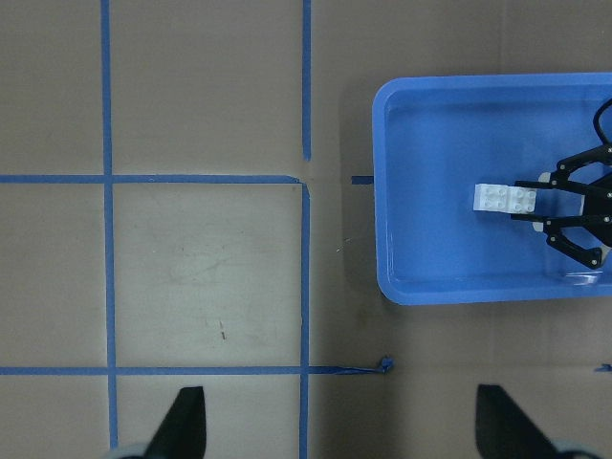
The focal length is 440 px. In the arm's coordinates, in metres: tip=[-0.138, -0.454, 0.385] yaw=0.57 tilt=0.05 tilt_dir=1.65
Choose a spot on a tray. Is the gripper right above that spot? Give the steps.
Tray: pixel (451, 134)
Where the gripper would land: (311, 258)
Error right in the picture ≈ 0.173 m
Error up in the picture ≈ 0.152 m
Picture right, in the arm's axes = (cos(yaw), sin(yaw)) = (cos(0.57), sin(0.57)) = (0.842, 0.540)
Picture up, in the arm's axes = (-sin(yaw), cos(yaw)) = (-0.540, 0.842)
Move = error right · picture right + error up · picture up = 0.173 · (0.842, 0.540) + 0.152 · (-0.540, 0.842) = (0.064, 0.221) m
New position = tip + move = (-0.138, -0.454) + (0.064, 0.221) = (-0.074, -0.233) m
Distance to move = √(0.064² + 0.221²) = 0.230 m
Lined up (within 0.02 m)? 0.230 ≥ 0.02, so no
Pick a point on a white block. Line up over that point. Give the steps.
White block: pixel (491, 198)
Where the gripper would land: (311, 258)
Error right in the picture ≈ 0.215 m
Error up in the picture ≈ 0.072 m
Picture right, in the arm's axes = (cos(yaw), sin(yaw)) = (cos(0.57), sin(0.57)) = (0.842, 0.540)
Picture up, in the arm's axes = (-sin(yaw), cos(yaw)) = (-0.540, 0.842)
Move = error right · picture right + error up · picture up = 0.215 · (0.842, 0.540) + 0.072 · (-0.540, 0.842) = (0.142, 0.177) m
New position = tip + move = (-0.138, -0.454) + (0.142, 0.177) = (0.004, -0.277) m
Distance to move = √(0.142² + 0.177²) = 0.227 m
Lined up to begin with (within 0.02 m)? 0.227 ≥ 0.02, so no
